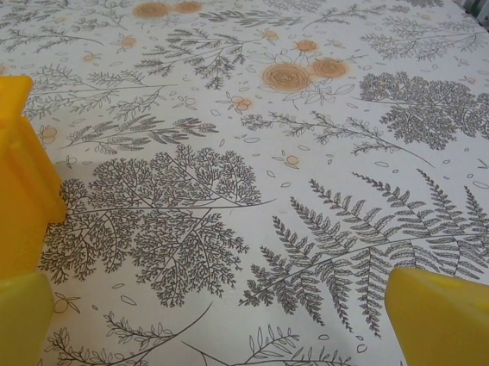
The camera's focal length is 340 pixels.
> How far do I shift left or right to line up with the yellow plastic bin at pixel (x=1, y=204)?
Lining my fingers up with the yellow plastic bin at pixel (x=1, y=204) takes a sideways move of 0.089 metres left.
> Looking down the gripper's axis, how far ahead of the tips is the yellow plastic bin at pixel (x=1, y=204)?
The remaining forward travel before the fingers are even with the yellow plastic bin at pixel (x=1, y=204) is 0.047 metres.
